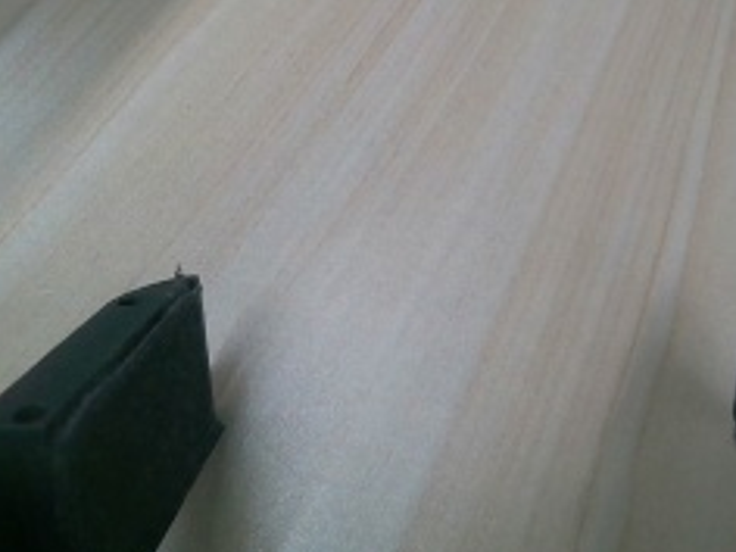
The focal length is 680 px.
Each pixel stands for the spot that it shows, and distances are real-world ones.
Q: For the log: distance between point column 559, row 32 and point column 288, row 403?
A: Looks like 129 mm.
Q: Give me the range from the camera to point column 288, row 403.
A: Close to 145 mm.
Q: Is point column 388, row 110 at less than 260 mm from the camera? Write 1 for yes and 0 for no.
A: 1
Q: how far point column 587, row 185 from point column 556, row 226
A: My estimate is 15 mm.
Q: Along the viewing direction, how far away is point column 372, row 475?
A: Roughly 136 mm.
Q: Say which is nearer to the lens: point column 587, row 185 or point column 559, row 32.
A: The nearer one is point column 587, row 185.
